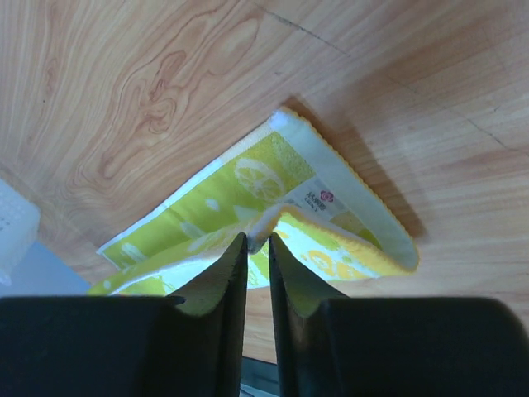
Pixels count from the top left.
Left of the end effector or right of it, where's the yellow-green blotched towel at (282, 182)?
1: right 2: left
=> 1
Question for the scene: gripper goes 14 cm ahead in its facing direction — is the yellow-green blotched towel at (282, 182) still beyond it?
1: Yes 2: No
=> 2
